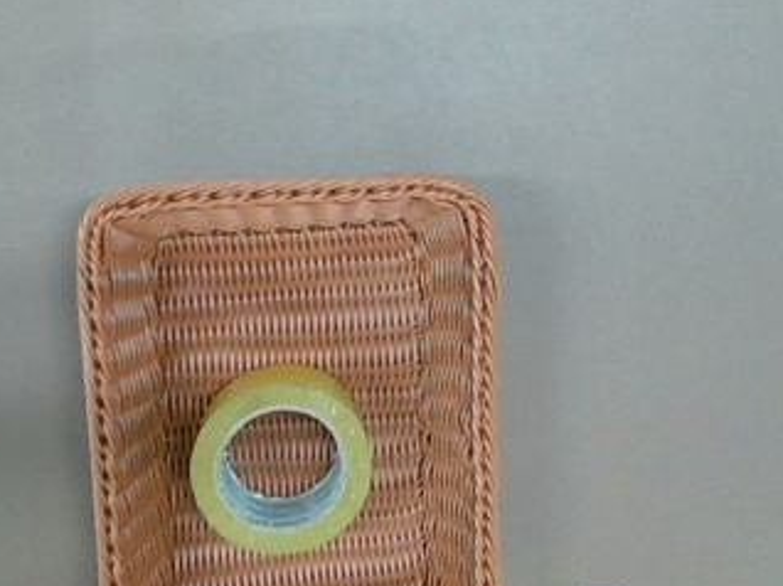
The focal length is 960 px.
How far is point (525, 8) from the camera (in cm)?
59.5
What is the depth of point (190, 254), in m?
0.599
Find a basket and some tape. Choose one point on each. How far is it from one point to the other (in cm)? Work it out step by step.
Basket: pixel (112, 409), depth ≈ 56.5 cm
Tape: pixel (212, 503), depth ≈ 58.4 cm
Difference across the image ≈ 8.3 cm
Depth difference = 58.4 - 56.5 = 1.9 cm
Straight-line distance = sqrt(difference across the image^2 + depth difference^2) = sqrt(8.3^2 + 1.9^2) = 8.5 cm
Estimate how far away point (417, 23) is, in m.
0.591
